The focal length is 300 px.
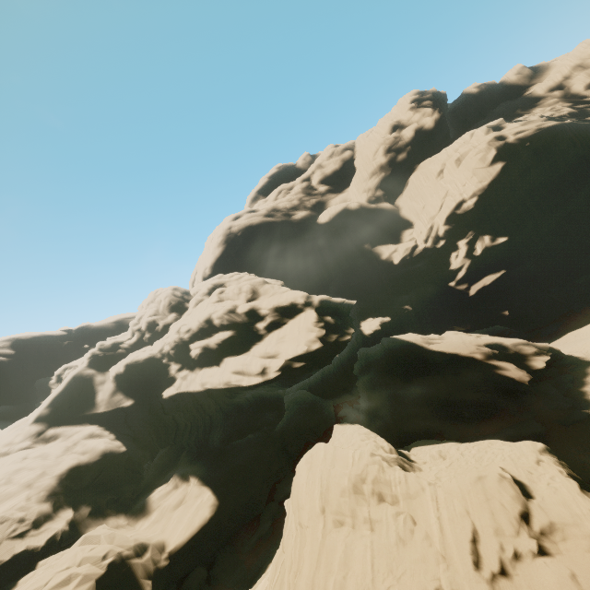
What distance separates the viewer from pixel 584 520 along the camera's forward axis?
34.4ft

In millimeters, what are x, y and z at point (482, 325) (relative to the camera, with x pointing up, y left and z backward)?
(-5571, -33844, -53219)

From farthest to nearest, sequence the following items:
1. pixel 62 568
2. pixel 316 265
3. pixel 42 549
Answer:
1. pixel 316 265
2. pixel 42 549
3. pixel 62 568

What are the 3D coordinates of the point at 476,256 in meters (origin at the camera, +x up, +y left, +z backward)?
(7.54, -35.69, -58.12)

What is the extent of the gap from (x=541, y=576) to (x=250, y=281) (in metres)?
33.6

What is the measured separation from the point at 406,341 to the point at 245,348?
18935 mm

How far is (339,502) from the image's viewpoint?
45.5 feet

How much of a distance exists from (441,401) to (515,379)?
6.59 m

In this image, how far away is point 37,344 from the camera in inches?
2172

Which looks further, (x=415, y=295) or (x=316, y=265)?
(x=316, y=265)

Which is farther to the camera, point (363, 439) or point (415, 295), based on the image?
point (415, 295)

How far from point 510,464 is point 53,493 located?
31.5m

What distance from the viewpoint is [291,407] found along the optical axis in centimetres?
4109

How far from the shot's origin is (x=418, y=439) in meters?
29.0

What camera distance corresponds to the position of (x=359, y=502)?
13.6 metres

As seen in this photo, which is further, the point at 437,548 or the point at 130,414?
the point at 130,414

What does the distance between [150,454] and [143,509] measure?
907 cm

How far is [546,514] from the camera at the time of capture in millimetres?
10906

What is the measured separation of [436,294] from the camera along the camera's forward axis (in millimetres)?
59250

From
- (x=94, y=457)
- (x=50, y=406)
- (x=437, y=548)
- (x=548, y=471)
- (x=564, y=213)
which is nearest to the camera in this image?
(x=437, y=548)

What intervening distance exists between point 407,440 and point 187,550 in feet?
68.5

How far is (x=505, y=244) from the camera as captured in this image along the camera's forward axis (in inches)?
2183

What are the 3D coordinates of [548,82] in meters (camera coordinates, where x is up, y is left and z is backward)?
(52.49, -62.51, -72.88)
